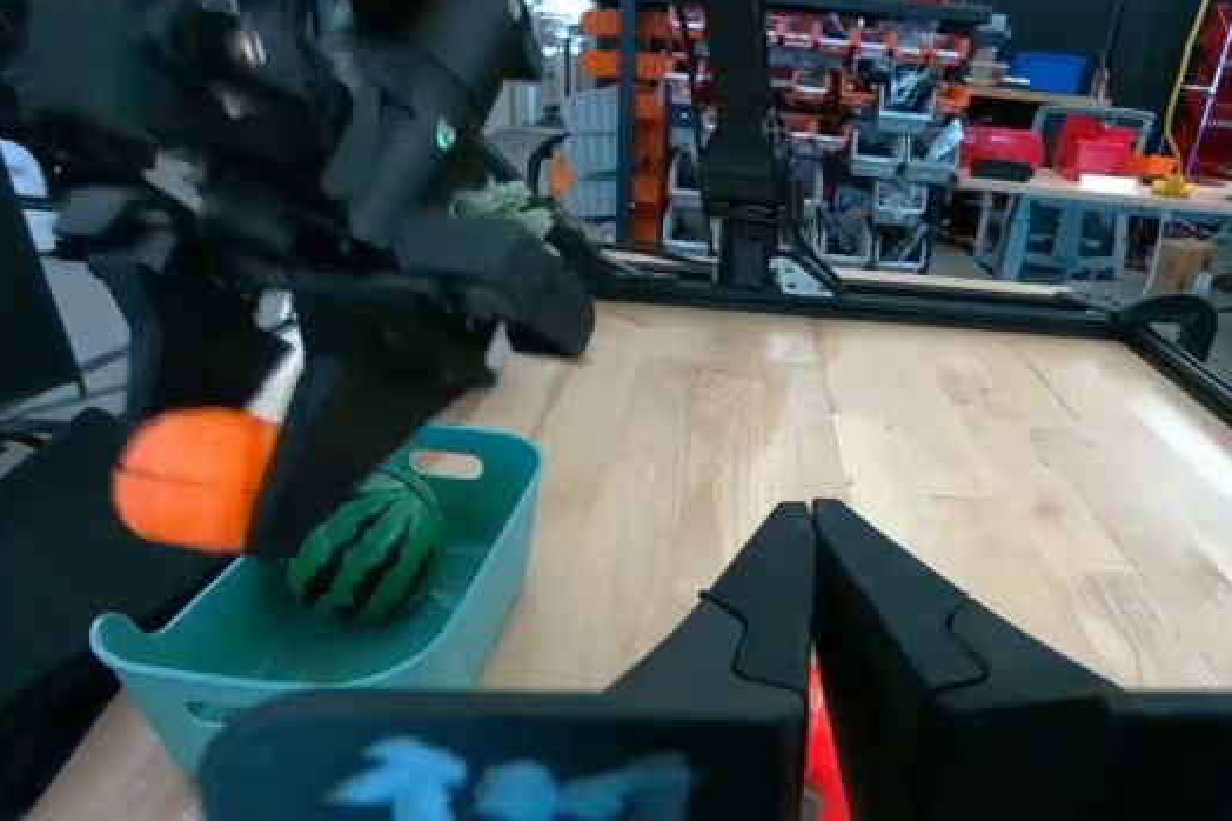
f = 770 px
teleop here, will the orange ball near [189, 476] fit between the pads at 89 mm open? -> yes
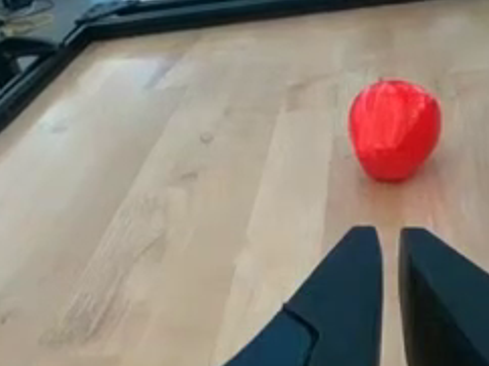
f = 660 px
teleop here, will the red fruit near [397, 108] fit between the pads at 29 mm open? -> no
